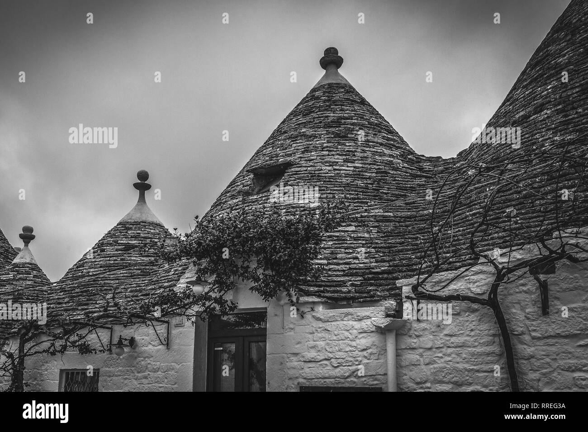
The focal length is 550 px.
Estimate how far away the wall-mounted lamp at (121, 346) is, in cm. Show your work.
Edge pixels: (114, 345), (136, 345)
Physical size ≈ 30.5 cm
Size in the image = 136 - 114 = 22 px
Depth = focal length · physical size / size in the image = 550 · 30.5 / 22 = 762.5 cm
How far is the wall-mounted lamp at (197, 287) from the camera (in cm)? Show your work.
Edge pixels: (186, 281), (208, 285)
Physical size ≈ 27.0 cm
Size in the image = √((208 - 186)² + (285 - 281)²) = 22 px
Depth = focal length · physical size / size in the image = 550 · 27.0 / 22 = 675.0 cm
